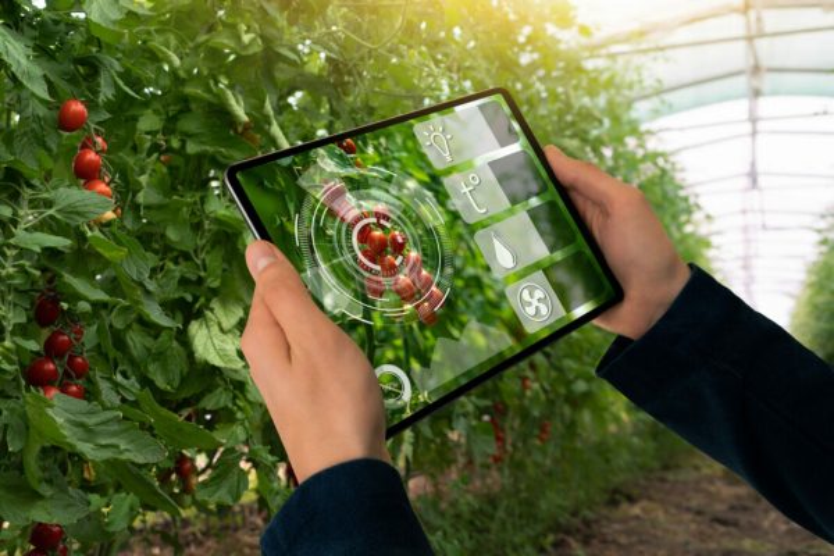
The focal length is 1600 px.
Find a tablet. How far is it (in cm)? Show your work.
Position in the image: (431, 245)
Endpoints: (234, 164), (601, 312)
Apparent size = √((601 − 234)² + (312 − 164)²) = 396 px
Real size ≈ 29.7 cm
Distance = focal length × real size ÷ apparent size = 1600 × 29.7 ÷ 396 = 120.0 cm
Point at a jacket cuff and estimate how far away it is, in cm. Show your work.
Position in the image: (673, 341)
Endpoints: (617, 388), (731, 292)
Apparent size = √((731 − 617)² + (388 − 292)²) = 149 px
Real size ≈ 11.5 cm
Distance = focal length × real size ÷ apparent size = 1600 × 11.5 ÷ 149 = 123.5 cm
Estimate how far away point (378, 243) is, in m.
1.166
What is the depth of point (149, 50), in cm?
154.1
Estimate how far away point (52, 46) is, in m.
1.351
